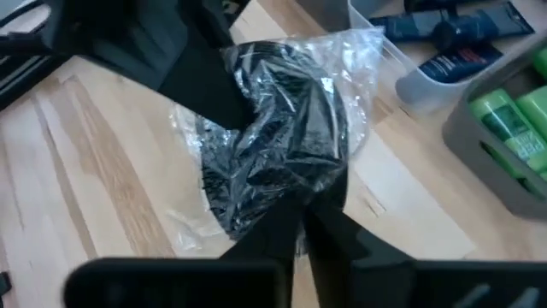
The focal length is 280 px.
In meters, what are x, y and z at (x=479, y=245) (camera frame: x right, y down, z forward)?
(0.191, 0.083, 0.254)

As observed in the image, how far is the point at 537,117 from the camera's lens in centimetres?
24.3

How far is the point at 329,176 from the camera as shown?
11.4cm

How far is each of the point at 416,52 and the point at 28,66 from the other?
0.562 m

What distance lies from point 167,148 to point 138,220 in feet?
0.313

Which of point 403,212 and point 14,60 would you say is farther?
point 14,60

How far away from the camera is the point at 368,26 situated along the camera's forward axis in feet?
0.842

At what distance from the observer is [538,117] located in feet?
0.797

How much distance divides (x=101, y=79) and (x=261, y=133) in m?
0.404

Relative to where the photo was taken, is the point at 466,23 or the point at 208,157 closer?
the point at 208,157

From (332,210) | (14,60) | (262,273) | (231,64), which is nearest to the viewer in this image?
(262,273)

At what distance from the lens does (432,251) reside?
0.856 ft

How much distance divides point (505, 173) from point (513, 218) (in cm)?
6.3

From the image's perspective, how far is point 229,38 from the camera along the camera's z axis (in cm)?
12.6

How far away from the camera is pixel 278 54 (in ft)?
0.411

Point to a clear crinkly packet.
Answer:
[273, 137]

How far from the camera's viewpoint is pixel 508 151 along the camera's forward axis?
205mm

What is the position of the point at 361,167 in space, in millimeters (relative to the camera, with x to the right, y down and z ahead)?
(94, 12, 296)
